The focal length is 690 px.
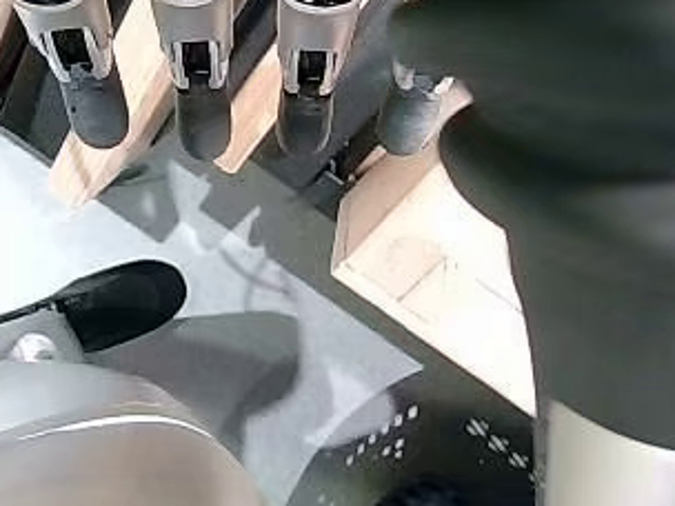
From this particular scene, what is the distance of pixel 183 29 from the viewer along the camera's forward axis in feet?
0.508

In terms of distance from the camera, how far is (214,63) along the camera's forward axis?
0.548 feet

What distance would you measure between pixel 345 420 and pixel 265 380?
9.6 cm

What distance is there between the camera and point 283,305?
0.701 metres

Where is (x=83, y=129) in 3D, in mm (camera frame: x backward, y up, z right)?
(-165, 30, -62)

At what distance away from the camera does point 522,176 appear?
6.6cm

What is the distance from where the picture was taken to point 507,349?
11.73 inches

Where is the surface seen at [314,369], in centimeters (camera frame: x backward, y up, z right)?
(-70.9, -12.1, -2.5)

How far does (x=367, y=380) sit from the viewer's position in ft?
2.393

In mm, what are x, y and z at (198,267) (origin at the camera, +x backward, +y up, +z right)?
(-673, -15, -138)

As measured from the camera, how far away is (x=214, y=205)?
0.681m

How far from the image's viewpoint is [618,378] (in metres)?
0.071

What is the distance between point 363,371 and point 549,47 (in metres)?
0.686

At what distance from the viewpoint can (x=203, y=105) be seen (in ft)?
0.577
